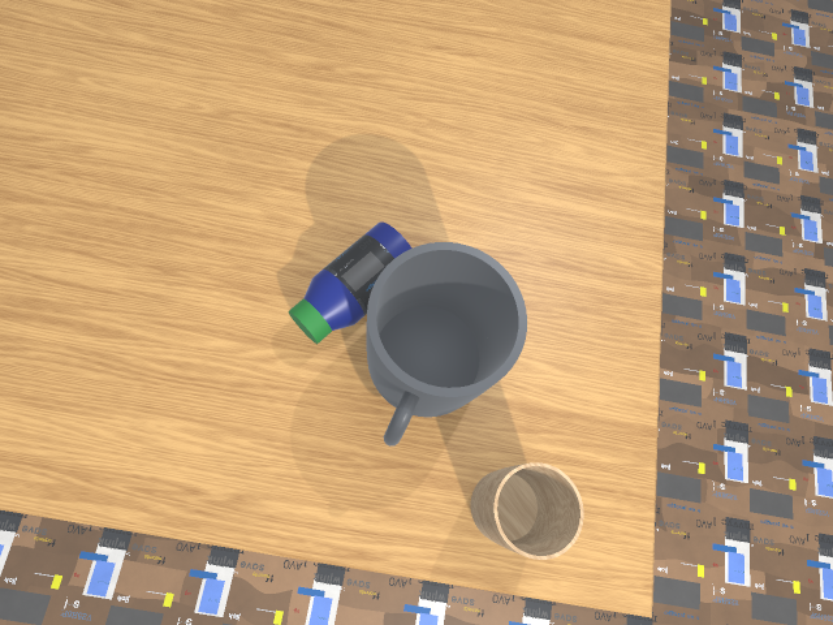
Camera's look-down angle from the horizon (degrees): 72
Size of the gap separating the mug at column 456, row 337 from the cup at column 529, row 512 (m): 0.045
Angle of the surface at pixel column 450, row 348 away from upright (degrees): 90
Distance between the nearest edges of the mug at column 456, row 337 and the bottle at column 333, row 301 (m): 0.006
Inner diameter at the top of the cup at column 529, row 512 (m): 0.047
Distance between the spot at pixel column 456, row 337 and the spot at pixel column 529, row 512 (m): 0.130
